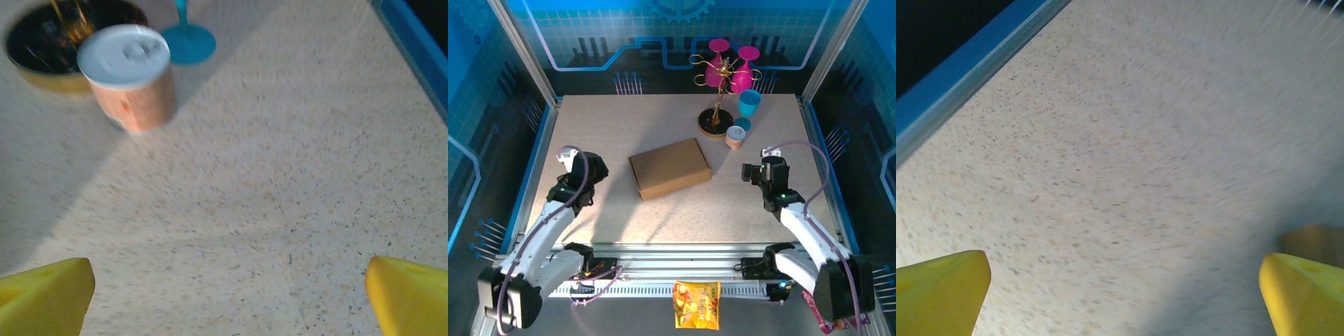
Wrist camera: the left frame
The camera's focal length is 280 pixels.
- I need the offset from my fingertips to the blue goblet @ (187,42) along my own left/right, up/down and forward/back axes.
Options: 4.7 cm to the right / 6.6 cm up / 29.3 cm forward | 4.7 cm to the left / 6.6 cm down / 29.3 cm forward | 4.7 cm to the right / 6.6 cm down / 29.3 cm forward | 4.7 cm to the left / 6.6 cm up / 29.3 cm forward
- 4.7 cm to the left / 6.6 cm up / 29.3 cm forward
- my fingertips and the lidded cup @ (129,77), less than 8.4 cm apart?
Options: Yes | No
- No
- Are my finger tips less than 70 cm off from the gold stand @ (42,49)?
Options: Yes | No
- Yes
